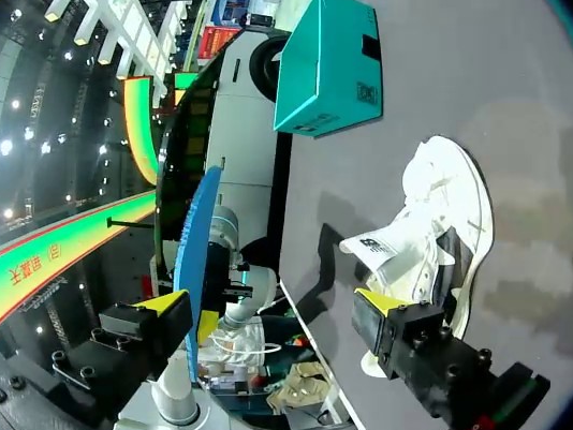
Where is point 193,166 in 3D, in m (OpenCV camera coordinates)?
(-1.111, -0.583, 2.540)

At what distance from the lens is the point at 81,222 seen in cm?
388.9

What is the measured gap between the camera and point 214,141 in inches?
95.60

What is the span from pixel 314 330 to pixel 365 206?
420mm

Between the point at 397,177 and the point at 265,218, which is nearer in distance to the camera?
the point at 397,177

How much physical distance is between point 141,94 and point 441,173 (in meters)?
6.037

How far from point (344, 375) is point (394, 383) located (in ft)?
0.597

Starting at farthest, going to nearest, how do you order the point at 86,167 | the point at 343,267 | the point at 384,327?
1. the point at 86,167
2. the point at 343,267
3. the point at 384,327

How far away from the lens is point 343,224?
52.7 cm

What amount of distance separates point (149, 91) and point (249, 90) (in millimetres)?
3613

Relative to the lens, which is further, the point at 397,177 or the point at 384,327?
the point at 397,177

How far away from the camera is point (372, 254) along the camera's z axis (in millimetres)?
169

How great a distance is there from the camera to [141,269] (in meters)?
4.931

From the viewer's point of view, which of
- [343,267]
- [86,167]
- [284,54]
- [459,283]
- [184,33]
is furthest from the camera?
[184,33]

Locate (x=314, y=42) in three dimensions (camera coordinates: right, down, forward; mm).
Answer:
(95, -521, 541)

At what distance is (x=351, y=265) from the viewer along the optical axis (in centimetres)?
48.2

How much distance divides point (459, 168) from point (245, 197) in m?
2.548

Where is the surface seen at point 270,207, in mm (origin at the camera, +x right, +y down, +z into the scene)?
(-188, -92, 2745)

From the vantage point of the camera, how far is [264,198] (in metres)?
2.702

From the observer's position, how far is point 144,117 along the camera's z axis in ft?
13.920

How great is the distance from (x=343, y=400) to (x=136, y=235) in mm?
5910

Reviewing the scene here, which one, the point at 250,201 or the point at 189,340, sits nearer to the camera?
the point at 189,340

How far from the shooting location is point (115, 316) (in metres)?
0.056
